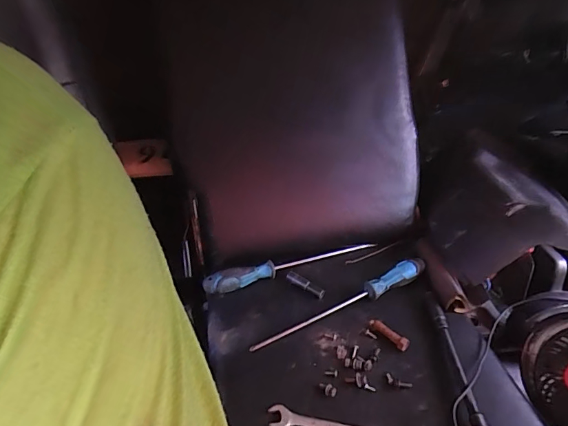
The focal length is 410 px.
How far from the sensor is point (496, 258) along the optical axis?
0.58 meters

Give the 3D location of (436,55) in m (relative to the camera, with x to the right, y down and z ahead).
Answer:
(0.358, -0.370, 0.932)

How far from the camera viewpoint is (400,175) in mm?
671

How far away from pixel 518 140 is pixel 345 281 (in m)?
0.66

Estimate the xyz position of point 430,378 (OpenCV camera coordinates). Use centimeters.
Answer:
(19.0, 21.4, 52.4)

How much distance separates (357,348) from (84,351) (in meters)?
0.48

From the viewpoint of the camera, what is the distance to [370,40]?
2.362 feet

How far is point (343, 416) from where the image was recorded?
497mm

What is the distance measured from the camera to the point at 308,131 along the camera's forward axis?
69.8 centimetres

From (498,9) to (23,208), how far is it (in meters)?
1.00

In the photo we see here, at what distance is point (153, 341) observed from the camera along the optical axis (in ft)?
0.55

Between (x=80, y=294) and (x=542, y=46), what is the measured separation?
110.0 cm

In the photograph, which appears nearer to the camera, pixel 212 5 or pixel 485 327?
pixel 485 327

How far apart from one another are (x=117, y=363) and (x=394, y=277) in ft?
1.75

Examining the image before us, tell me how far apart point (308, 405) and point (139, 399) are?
1.290 feet

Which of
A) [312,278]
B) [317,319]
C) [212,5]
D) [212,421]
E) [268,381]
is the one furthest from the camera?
[212,5]

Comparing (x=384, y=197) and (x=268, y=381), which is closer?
(x=268, y=381)

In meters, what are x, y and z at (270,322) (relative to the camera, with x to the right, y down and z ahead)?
(-0.018, 0.158, 0.590)

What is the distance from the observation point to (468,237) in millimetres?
619

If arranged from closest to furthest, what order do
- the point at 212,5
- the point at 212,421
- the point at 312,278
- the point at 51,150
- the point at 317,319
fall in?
1. the point at 51,150
2. the point at 212,421
3. the point at 317,319
4. the point at 312,278
5. the point at 212,5

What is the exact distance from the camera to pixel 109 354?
14.8 centimetres

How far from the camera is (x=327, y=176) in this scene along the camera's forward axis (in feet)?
2.29

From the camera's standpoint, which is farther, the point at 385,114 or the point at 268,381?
the point at 385,114
